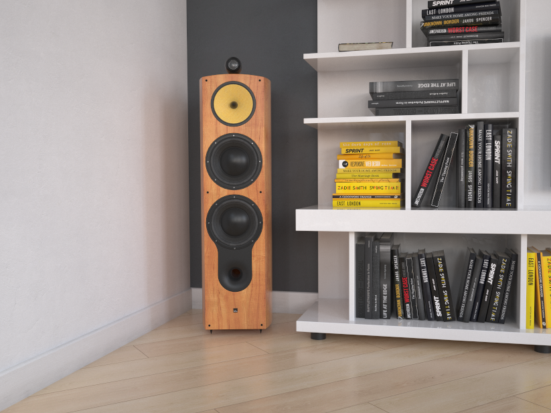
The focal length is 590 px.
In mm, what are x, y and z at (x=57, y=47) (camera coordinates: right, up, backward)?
(-668, 487, -1841)

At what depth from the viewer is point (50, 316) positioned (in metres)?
1.81

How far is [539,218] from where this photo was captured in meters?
1.99

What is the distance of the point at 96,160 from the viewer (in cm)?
205

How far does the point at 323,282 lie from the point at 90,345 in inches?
42.1

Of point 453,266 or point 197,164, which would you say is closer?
point 453,266

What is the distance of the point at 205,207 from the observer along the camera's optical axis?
2.30 meters

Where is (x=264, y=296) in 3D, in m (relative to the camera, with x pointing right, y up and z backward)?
(-0.04, -0.35, -2.32)

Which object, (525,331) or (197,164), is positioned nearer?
(525,331)

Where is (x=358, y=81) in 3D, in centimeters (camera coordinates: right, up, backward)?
(36, 54, -257)

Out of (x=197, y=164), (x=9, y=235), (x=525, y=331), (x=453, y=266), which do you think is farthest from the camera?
(x=197, y=164)

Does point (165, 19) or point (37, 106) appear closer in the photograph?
point (37, 106)

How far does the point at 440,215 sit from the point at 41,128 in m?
1.34

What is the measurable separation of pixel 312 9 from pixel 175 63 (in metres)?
0.66

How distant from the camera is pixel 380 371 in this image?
1.87 meters

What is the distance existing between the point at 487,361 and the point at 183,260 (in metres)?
1.41

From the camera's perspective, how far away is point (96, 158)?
2052 mm

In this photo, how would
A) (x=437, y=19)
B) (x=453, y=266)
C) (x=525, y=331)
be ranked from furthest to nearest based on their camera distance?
(x=453, y=266)
(x=437, y=19)
(x=525, y=331)

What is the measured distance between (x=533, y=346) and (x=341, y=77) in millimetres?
1335

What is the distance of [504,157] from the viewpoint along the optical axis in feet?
7.18

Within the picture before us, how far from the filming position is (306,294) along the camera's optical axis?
2682 mm

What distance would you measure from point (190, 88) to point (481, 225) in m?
1.48

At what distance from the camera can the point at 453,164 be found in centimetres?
249
